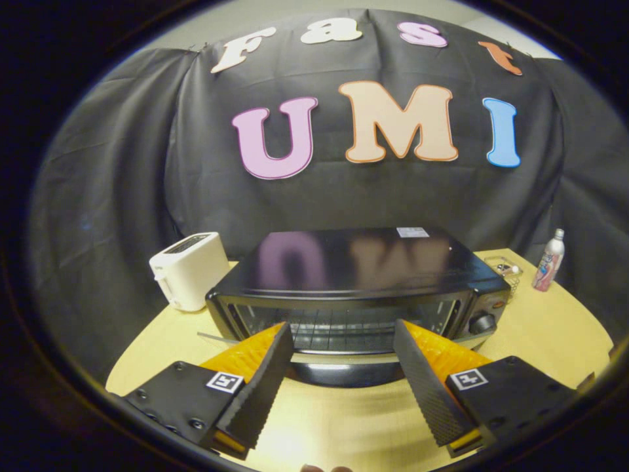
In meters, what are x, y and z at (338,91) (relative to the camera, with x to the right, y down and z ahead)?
(0.047, -0.498, 0.501)

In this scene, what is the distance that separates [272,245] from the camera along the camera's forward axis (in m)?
0.324

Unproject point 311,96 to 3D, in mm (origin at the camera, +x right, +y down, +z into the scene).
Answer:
(-31, -486, 521)

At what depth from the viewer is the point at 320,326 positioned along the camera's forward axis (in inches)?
12.82

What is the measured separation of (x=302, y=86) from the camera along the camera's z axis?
514mm

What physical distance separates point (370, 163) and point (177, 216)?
29.74 inches

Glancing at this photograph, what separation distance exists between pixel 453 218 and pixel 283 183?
1.821ft

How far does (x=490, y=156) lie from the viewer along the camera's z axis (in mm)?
478

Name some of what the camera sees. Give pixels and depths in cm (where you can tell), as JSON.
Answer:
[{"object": "glossy black toaster oven", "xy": [357, 288], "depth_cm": 19.1}, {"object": "pale wooden table", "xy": [547, 328]}]

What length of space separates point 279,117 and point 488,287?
691mm

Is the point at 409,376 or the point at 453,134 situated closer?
the point at 409,376

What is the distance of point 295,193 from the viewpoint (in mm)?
645

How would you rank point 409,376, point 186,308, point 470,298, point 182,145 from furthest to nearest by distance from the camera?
point 182,145
point 186,308
point 470,298
point 409,376

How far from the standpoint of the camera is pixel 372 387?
0.225 metres

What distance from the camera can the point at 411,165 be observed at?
55.3 cm

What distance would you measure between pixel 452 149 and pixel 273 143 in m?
0.545

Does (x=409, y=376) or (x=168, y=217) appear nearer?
(x=409, y=376)

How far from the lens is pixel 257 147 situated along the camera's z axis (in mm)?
608
